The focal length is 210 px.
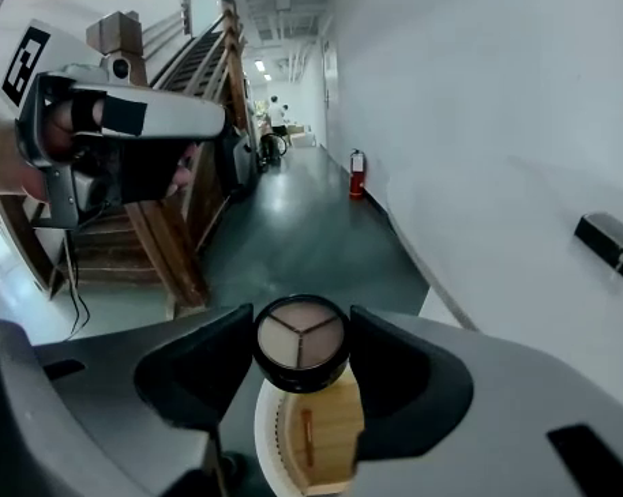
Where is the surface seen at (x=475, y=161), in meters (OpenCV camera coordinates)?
(0.611, -0.293, 0.604)

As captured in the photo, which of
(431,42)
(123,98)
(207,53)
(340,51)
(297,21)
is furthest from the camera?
(297,21)

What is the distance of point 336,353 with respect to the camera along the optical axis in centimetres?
8.6

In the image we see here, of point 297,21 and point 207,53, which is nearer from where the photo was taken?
point 207,53

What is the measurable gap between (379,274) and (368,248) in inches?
9.21

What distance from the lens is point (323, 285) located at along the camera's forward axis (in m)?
1.101

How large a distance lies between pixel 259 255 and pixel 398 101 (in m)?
1.307

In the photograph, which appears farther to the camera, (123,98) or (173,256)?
(173,256)

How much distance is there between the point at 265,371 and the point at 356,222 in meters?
1.547

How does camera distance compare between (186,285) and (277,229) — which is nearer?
(186,285)

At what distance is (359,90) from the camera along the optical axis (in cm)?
151.2

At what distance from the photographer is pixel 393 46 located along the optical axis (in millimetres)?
831

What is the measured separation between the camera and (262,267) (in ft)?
4.032

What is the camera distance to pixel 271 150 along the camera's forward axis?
3424mm

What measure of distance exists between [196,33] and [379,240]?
544.3 cm

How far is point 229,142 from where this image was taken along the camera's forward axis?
1.697 meters

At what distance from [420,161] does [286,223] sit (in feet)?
3.472

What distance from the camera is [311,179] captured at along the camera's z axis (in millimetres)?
2466

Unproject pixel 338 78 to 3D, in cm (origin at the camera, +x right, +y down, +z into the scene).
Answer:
(37.1, -208.1, 199.8)

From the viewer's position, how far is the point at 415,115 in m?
0.881

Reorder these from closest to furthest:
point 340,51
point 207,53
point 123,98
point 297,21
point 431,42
point 123,98, point 431,42, point 207,53, point 340,51, point 297,21

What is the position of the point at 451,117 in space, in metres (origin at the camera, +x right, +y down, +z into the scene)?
(0.592, -0.508, 0.646)

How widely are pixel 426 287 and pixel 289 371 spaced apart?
111.1 cm
